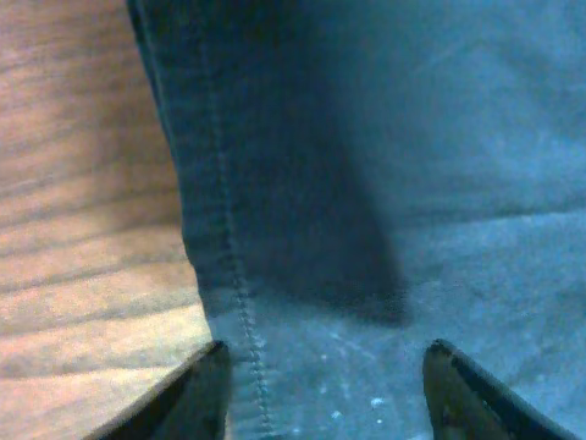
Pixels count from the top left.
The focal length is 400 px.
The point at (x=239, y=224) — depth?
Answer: Roughly 0.128 metres from the viewpoint.
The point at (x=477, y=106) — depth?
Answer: Roughly 0.120 metres from the viewpoint.
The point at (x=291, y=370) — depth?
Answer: Roughly 0.136 metres from the viewpoint.
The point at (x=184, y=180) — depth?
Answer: Roughly 0.128 metres from the viewpoint.
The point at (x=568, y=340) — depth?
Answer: Roughly 0.134 metres from the viewpoint.
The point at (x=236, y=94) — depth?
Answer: Roughly 0.122 metres from the viewpoint.
